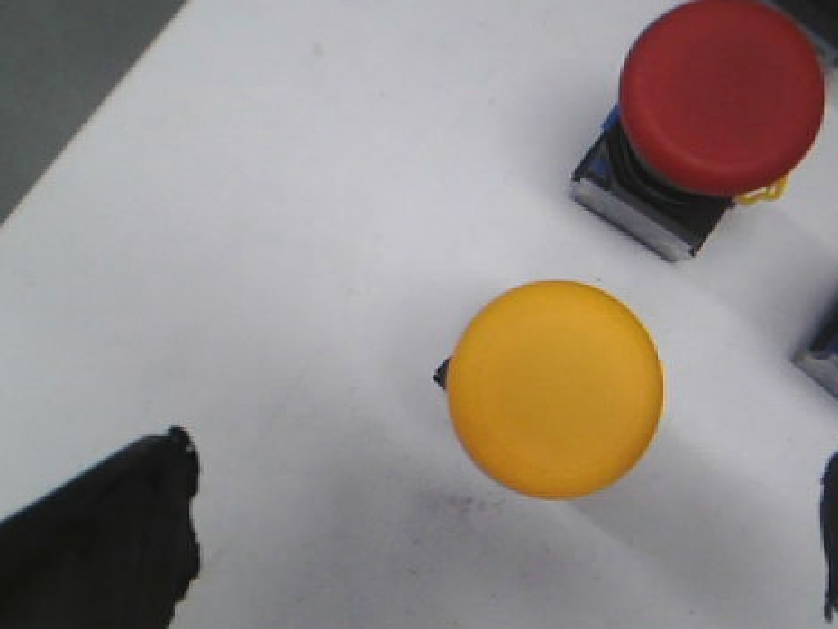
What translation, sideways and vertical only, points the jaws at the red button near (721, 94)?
0.039 m right, 0.049 m up.
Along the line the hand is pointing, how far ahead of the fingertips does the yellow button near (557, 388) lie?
0.041 m.
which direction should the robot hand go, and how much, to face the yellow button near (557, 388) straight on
0.008 m right, 0.003 m up.
